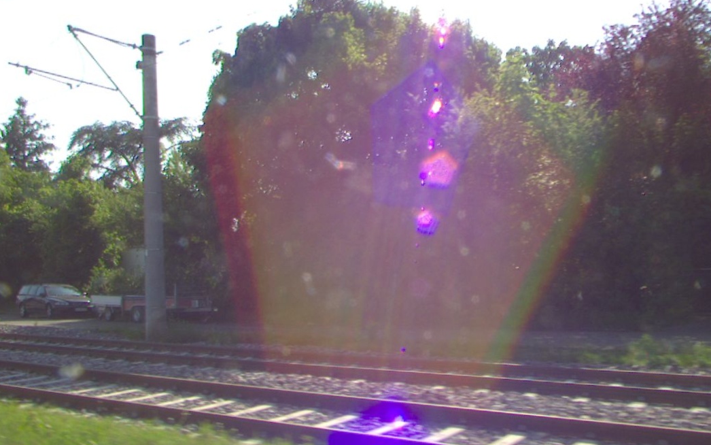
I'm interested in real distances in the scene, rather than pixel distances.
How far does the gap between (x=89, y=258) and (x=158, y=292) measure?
18443 mm

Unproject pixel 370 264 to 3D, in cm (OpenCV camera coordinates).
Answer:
(49, 125, 2056)

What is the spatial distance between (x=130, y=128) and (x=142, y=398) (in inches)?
2136

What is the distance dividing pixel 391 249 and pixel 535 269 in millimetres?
4882

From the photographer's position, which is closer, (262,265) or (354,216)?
(354,216)

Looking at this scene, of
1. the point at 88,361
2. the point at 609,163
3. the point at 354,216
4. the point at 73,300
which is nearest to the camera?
the point at 88,361

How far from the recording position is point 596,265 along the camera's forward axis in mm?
16888

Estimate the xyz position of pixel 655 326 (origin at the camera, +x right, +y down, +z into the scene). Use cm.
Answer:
(736, 243, 1571)

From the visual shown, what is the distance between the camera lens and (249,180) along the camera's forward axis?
78.6ft

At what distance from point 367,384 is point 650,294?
10.9m

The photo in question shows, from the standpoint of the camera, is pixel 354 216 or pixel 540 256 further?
pixel 354 216

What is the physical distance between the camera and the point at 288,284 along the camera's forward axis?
86.2 feet

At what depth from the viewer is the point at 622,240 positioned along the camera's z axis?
16891 millimetres

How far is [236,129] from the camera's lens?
23947mm

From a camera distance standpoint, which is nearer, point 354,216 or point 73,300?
point 354,216

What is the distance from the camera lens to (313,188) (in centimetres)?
2456

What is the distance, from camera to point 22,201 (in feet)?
167

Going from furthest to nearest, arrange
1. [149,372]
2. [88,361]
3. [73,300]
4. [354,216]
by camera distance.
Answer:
1. [73,300]
2. [354,216]
3. [88,361]
4. [149,372]

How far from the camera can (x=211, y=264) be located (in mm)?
26622

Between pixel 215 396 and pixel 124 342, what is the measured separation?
813 centimetres

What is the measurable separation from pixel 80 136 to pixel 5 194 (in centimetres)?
1717

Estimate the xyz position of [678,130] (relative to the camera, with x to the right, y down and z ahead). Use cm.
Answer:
(805, -219, 1623)

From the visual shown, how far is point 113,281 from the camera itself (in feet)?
98.7
